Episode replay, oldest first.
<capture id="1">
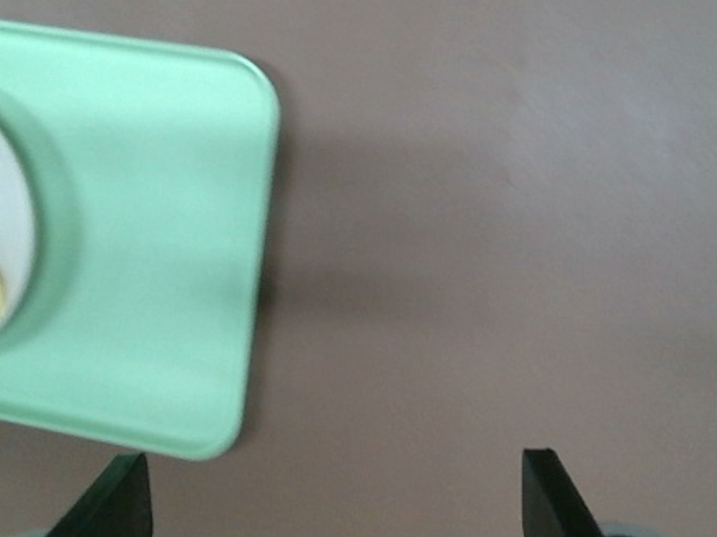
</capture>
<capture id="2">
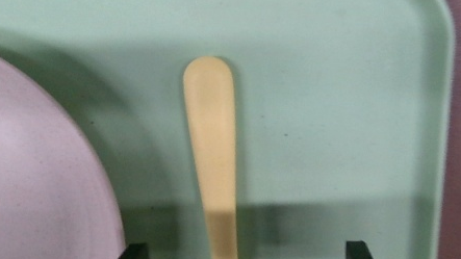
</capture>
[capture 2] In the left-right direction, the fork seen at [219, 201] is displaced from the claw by 1.5 centimeters left.
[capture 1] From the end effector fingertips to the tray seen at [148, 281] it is 29.2 centimeters.
